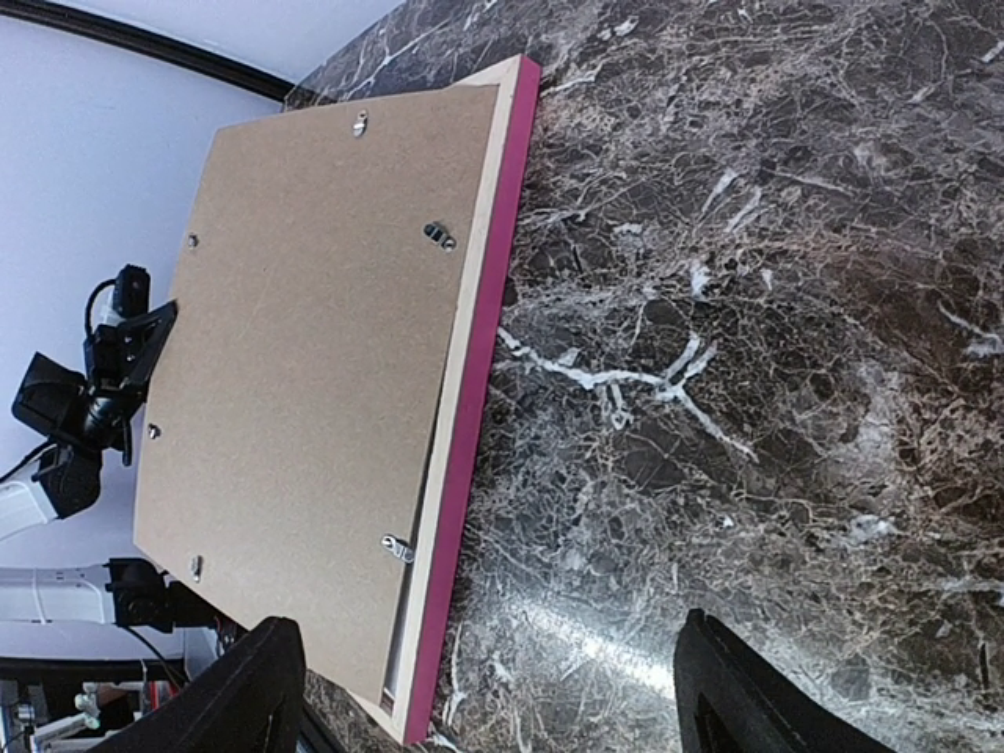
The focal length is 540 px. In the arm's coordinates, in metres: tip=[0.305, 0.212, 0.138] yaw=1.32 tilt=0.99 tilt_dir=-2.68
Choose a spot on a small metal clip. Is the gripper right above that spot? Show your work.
Small metal clip: pixel (392, 542)
Where the gripper would land: (733, 569)
Offset right in the image: about -0.184 m
Offset up in the image: about 0.008 m
Image right, in the arm's axes = (cos(yaw), sin(yaw)) = (cos(1.32), sin(1.32)) = (0.248, 0.969)
Image up, in the arm's axes = (-sin(yaw), cos(yaw)) = (-0.969, 0.248)
Move = offset right * image right + offset up * image up = -0.184 * (0.248, 0.969) + 0.008 * (-0.969, 0.248) = (-0.053, -0.176) m
New position = tip + move = (0.305, 0.212) + (-0.053, -0.176) = (0.252, 0.036) m
Length of the move = sqrt((-0.053)^2 + (-0.176)^2) = 0.184 m
Lined up (within 0.02 m)? 0.184 >= 0.02, so no
